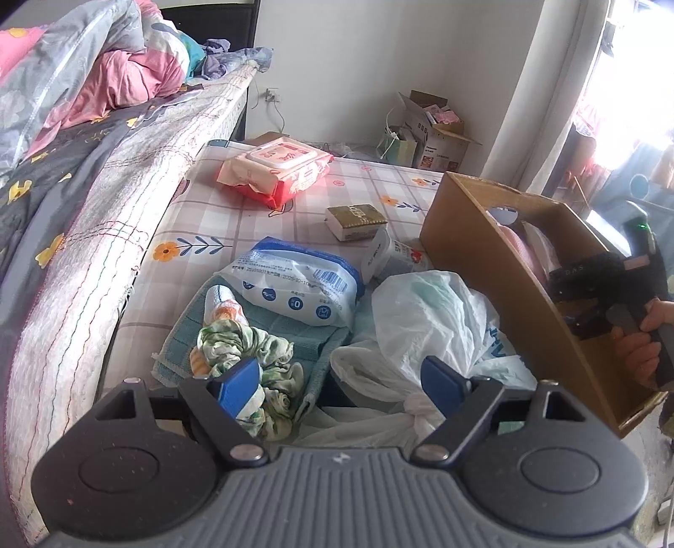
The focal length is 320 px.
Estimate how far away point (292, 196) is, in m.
0.48
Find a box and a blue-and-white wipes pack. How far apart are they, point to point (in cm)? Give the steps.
Box: pixel (462, 240), depth ≈ 36.8 cm
Blue-and-white wipes pack: pixel (310, 286), depth ≈ 29.2 cm
Offset in the image plane ≈ 18.7 cm
Depth offset = 36.8 - 29.2 = 7.6 cm
Total distance = √(offset in the image plane² + depth offset²) = √(18.7² + 7.6²) = 20.2 cm
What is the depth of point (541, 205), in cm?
47.4
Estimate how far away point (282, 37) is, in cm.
138.4
